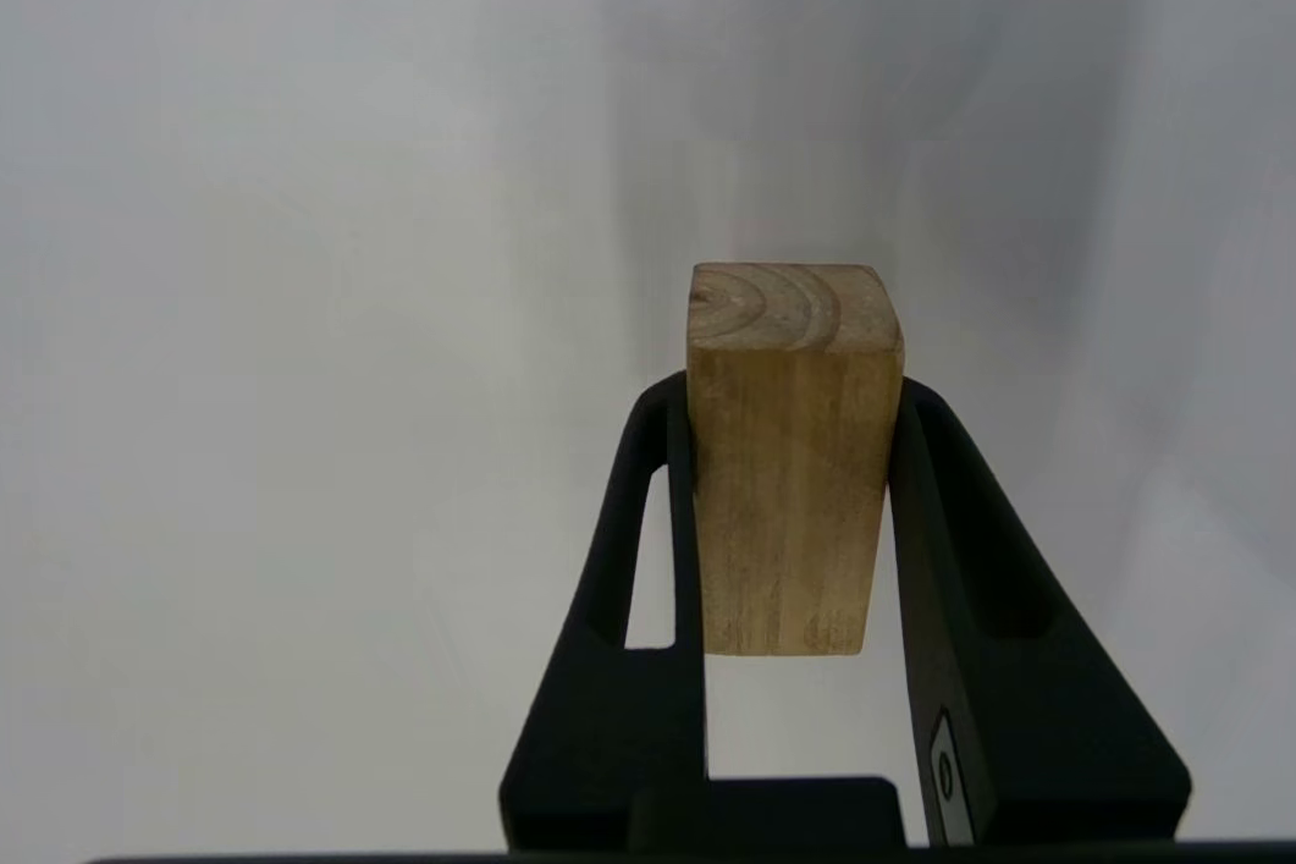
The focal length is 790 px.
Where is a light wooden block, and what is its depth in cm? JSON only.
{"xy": [790, 473], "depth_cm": 11.2}
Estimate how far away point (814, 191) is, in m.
0.15
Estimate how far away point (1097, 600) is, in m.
0.20
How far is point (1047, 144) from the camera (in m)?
0.14
